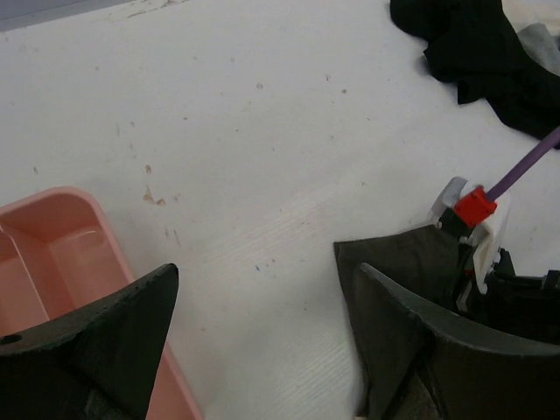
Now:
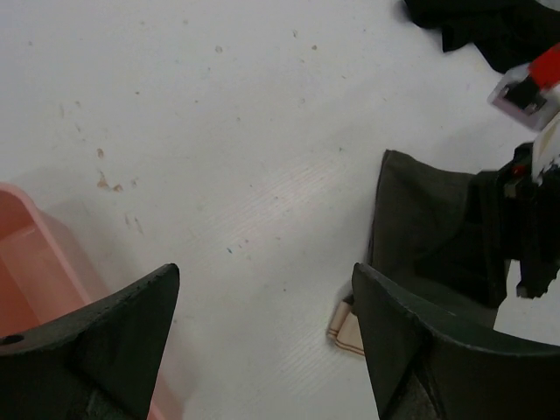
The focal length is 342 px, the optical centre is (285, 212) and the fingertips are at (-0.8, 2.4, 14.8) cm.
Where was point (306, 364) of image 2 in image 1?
[321, 381]
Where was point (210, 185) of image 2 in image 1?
[244, 207]
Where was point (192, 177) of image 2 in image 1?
[228, 198]
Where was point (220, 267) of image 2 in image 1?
[248, 282]
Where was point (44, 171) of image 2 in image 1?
[97, 181]
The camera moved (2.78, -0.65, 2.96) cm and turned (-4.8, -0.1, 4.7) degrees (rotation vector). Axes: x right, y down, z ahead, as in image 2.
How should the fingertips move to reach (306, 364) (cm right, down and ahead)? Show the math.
Match in image 1: (321, 381)
Lens distortion: small
Corrected for the turn = (321, 381) rotated by (4.8, 0.1, -4.7) degrees = (332, 343)
Disparity in x = 332 - 306 = 26 px
Pixels from centre = 332 - 285 = 47 px
Depth = (focal length * move right - pixels from centre * move ahead) / disparity = (342 * 2.78 - 47 * 2.96) / 26 = (950.76 - 139.12) / 26 = 811.64 / 26 = 31.2 cm
Right of the camera = (x - centre x) * depth / focal length = (306 - 285) * 31.2 / 342 = 1.9 cm
Down from the camera = (y - centre y) * depth / focal length = (364 - 212) * 31.2 / 342 = 13.9 cm
From the fingertips = (right, down, depth) - fingertips = (1.9, 13.9, 31.2) - (-0.8, 2.4, 14.8) = (2.7, 11.5, 16.4) cm
Between the fingers? no
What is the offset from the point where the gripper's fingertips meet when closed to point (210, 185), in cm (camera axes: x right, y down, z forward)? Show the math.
Match in image 1: (244, 207)
Lens distortion: small
Corrected for the turn = (244, 207) rotated by (4.8, 0.1, -4.7) degrees = (243, 182)
Disparity in x = 243 - 210 = 33 px
Pixels from centre = 243 - 285 = -42 px
Depth = (focal length * move right - pixels from centre * move ahead) / disparity = (342 * 2.78 - (-42) * 2.96) / 33 = (950.76 - (-124.32)) / 33 = 1075.08 / 33 = 32.6 cm
Right of the camera = (x - centre x) * depth / focal length = (210 - 285) * 32.6 / 342 = -7.1 cm
Down from the camera = (y - centre y) * depth / focal length = (185 - 212) * 32.6 / 342 = -2.6 cm
From the fingertips = (right, down, depth) - fingertips = (-7.1, -2.6, 32.6) - (-0.8, 2.4, 14.8) = (-6.3, -5.0, 17.8) cm
Between the fingers? no
